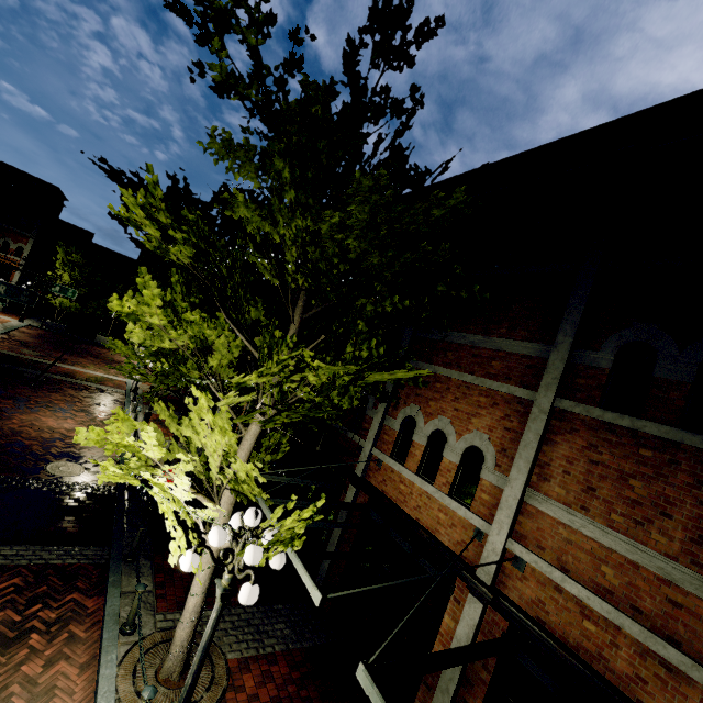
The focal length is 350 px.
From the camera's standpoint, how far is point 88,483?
10820 mm

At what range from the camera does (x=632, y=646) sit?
4426mm

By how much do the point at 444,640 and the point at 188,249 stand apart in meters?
7.75

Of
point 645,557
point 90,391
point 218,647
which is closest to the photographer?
point 645,557

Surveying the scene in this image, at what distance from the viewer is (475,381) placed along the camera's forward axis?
24.3 feet

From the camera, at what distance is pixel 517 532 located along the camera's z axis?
590 cm

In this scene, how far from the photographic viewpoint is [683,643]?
410 centimetres

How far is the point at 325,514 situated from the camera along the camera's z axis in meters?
10.4

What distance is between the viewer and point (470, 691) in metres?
5.71

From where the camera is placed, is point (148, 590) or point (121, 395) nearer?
point (148, 590)

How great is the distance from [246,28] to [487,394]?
22.1 ft

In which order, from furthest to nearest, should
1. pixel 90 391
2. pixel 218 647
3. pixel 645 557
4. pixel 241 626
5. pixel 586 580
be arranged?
pixel 90 391 → pixel 241 626 → pixel 218 647 → pixel 586 580 → pixel 645 557

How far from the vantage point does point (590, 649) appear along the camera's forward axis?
15.5 ft

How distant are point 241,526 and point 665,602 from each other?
5.44 metres

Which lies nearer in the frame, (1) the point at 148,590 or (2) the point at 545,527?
(2) the point at 545,527

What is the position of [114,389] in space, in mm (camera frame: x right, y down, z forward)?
(-14226, 2278, 21125)

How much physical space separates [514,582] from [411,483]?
2.74m

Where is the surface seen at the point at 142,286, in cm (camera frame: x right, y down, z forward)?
(-306, -95, 513)

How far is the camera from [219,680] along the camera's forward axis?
623 centimetres

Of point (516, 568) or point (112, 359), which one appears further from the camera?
point (112, 359)

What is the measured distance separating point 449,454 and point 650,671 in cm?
392

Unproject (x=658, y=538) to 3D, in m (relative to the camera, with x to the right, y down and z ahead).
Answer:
(3.97, 2.42, 4.54)

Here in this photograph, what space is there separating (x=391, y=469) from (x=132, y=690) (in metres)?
5.95
